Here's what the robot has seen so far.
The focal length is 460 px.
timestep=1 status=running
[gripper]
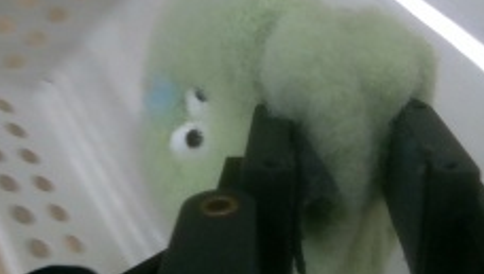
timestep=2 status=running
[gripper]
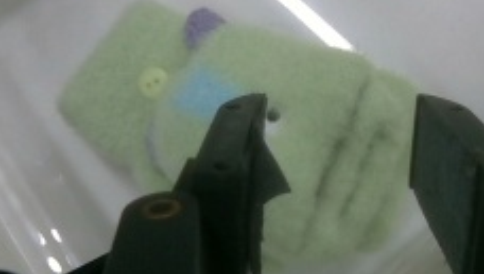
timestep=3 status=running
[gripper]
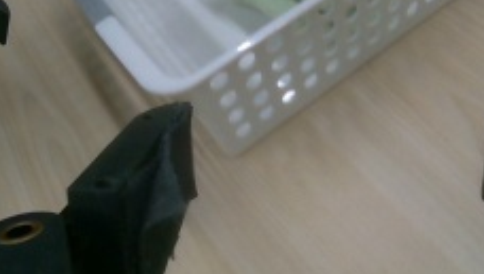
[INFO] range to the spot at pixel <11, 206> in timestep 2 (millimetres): 212
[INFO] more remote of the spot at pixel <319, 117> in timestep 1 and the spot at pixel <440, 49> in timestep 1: spot at pixel <440, 49> in timestep 1
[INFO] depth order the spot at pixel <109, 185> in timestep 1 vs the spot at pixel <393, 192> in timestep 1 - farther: spot at pixel <109, 185> in timestep 1
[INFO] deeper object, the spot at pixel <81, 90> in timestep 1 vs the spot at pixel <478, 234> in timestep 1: spot at pixel <81, 90> in timestep 1
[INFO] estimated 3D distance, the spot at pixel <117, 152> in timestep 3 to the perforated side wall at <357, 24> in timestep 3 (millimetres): 172
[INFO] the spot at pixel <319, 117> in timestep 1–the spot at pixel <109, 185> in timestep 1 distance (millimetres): 152
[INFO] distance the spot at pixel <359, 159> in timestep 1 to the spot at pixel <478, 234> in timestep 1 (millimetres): 25
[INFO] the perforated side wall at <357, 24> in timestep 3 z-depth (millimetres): 222
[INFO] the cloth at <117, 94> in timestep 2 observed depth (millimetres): 167
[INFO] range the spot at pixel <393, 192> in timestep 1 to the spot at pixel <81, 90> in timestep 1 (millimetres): 179
